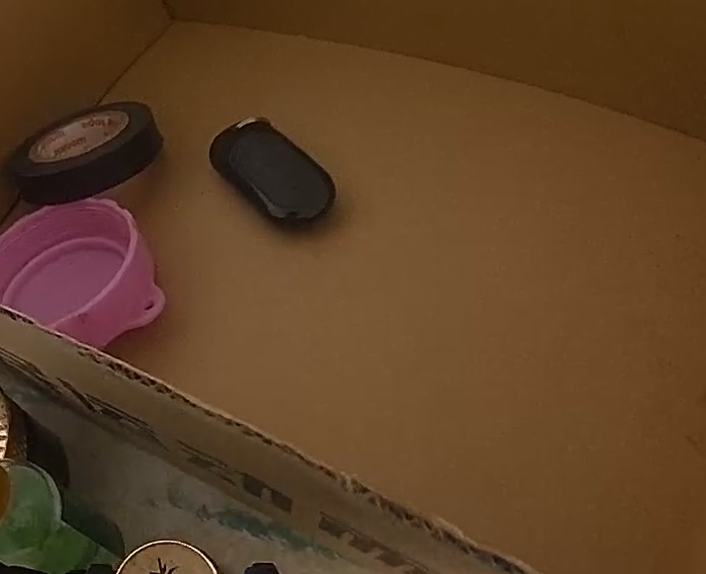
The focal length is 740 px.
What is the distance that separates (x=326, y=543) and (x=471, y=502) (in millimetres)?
48

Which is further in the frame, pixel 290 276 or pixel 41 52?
pixel 41 52

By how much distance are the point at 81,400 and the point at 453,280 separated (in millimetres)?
135

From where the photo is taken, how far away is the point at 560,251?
0.271m

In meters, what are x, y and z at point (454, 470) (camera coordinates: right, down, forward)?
(0.033, 0.056, 0.231)

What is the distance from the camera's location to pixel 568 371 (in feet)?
0.803

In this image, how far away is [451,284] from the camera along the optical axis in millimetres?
269

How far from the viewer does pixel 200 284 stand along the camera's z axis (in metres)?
0.284

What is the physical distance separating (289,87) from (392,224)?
0.095 meters

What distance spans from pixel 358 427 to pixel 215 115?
166 millimetres

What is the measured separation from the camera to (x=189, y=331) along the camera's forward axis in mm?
273

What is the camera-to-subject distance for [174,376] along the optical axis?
26.4 centimetres

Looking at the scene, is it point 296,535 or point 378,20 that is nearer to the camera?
point 296,535

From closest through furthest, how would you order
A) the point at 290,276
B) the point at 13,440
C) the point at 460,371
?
the point at 13,440 < the point at 460,371 < the point at 290,276

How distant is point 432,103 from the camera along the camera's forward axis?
1.049 feet

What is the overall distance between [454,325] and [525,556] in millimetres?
82

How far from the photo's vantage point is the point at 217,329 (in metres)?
0.273

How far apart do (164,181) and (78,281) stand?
6.1cm

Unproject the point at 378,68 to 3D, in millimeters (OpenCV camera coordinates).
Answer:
(15, -99, 337)

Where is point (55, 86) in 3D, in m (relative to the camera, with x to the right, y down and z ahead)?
(-0.135, -0.099, 0.331)

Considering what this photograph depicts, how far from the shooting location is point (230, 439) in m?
0.142

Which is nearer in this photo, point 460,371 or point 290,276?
point 460,371

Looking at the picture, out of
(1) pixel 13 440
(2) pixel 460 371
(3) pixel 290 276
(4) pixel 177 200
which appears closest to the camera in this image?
(1) pixel 13 440
